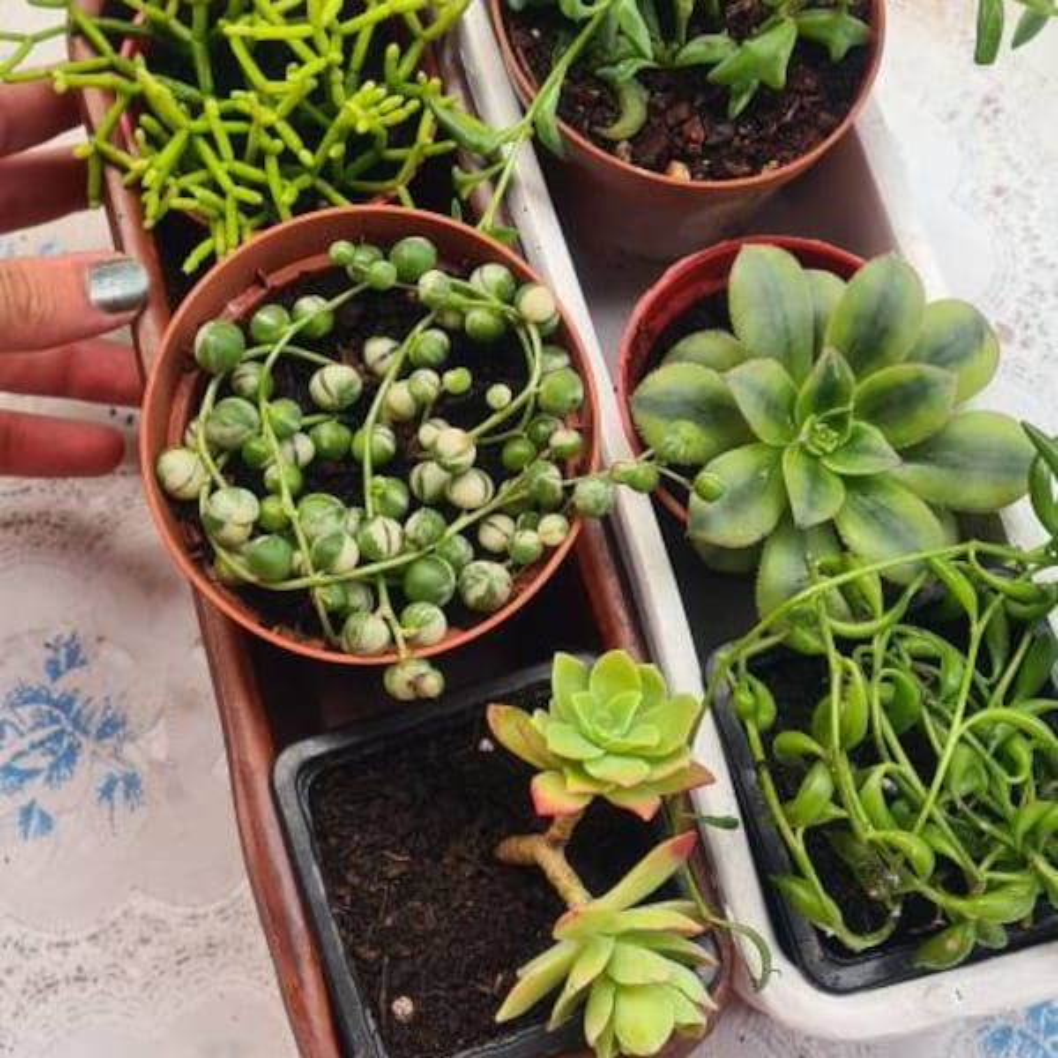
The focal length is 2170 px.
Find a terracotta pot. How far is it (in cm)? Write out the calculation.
Location: (238, 302)
Edge pixels: (295, 651), (330, 210)
Size in the image = √((330 - 295)² + (651 - 210)²) = 442 px
Real size ≈ 8.9 cm
Depth = focal length × real size / size in the image = 2170 × 8.9 / 442 = 43.7 cm
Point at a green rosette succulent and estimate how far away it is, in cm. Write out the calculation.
Location: (829, 422)
Edge pixels: (639, 429), (1009, 418)
Size in the image = √((1009 - 639)² + (429 - 418)²) = 370 px
Real size ≈ 7.4 cm
Depth = focal length × real size / size in the image = 2170 × 7.4 / 370 = 43.4 cm
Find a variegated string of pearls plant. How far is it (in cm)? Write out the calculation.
Location: (394, 429)
Edge pixels: (200, 521), (581, 383)
Size in the image = √((581 - 200)² + (521 - 383)²) = 405 px
Real size ≈ 7.9 cm
Depth = focal length × real size / size in the image = 2170 × 7.9 / 405 = 42.3 cm
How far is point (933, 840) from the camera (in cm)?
39.9
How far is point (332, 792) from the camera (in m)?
0.433
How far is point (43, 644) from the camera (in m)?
0.545
